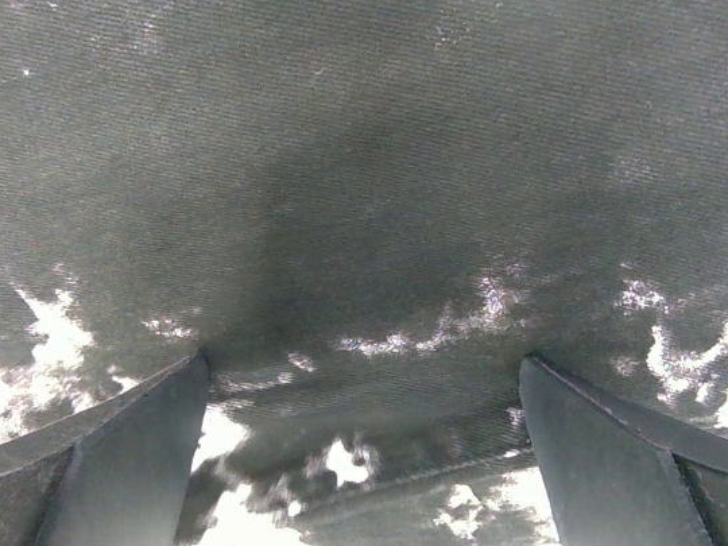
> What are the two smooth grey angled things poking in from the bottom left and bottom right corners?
gripper fingers
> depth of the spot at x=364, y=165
4.7 in.
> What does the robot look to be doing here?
It seems to be holding its open gripper close over some dark fabric, maybe to grasp it.
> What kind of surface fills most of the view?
dark grey-green ribbed fabric, shiny in places
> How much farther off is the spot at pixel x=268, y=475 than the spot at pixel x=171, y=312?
1.2 in.
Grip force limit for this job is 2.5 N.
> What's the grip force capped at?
Grip force is capped at 2.5 N.
